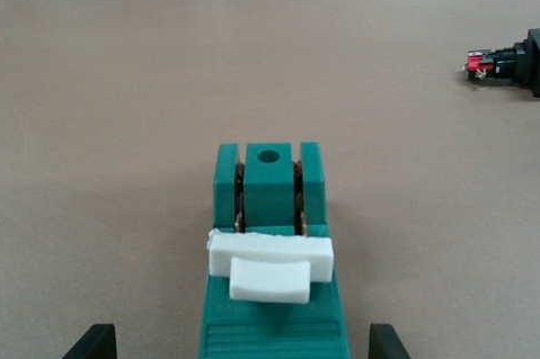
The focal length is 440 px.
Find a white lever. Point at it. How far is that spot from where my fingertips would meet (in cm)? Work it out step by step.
Where the fingertips would meet: at (242, 350), depth ~ 16.4 cm
White lever: at (270, 265), depth ~ 12.7 cm
Forward = object depth - fingertip depth = 12.7 - 16.4 = -3.7 cm
Right of the fingertips ~ 1.0 cm
Down from the fingertips ~ -3.9 cm
Straight-line distance = sqrt(forward**2 + right**2 + down**2) = sqrt((-3.7)**2 + 1.0**2 + (-3.9)**2) = 5.5 cm
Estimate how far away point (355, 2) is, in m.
0.503
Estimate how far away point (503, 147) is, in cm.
25.5
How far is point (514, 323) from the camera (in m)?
0.160
